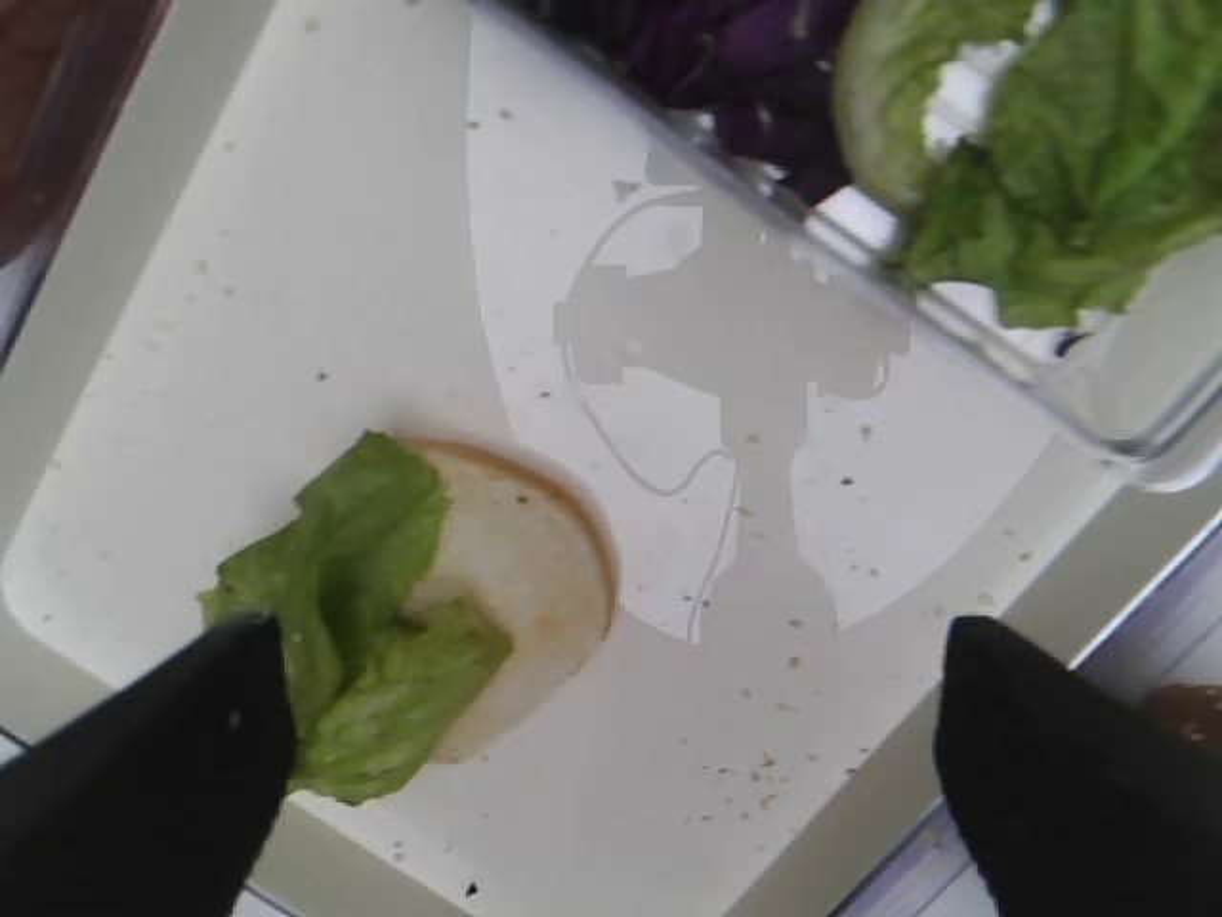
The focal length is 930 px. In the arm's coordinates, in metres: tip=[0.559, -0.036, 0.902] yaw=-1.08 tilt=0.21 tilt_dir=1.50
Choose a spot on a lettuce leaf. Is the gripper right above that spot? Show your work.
Lettuce leaf: at (1089, 180)
Going straight down, the gripper lands at: (696, 432)
Gap right in the image ~ 0.079 m
Gap up in the image ~ 0.062 m
Image right, in the arm's axes = (cos(yaw), sin(yaw)) = (cos(-1.08), sin(-1.08)) = (0.471, -0.882)
Image up, in the arm's axes = (-sin(yaw), cos(yaw)) = (0.882, 0.471)
Move = gap right * image right + gap up * image up = 0.079 * (0.471, -0.882) + 0.062 * (0.882, 0.471) = (0.092, -0.040) m
New position = tip + move = (0.559, -0.036) + (0.092, -0.040) = (0.651, -0.076) m
Distance to move = sqrt(0.092**2 + (-0.040)**2) = 0.100 m
Lined up (within 0.02 m)? 0.100 >= 0.02, so no
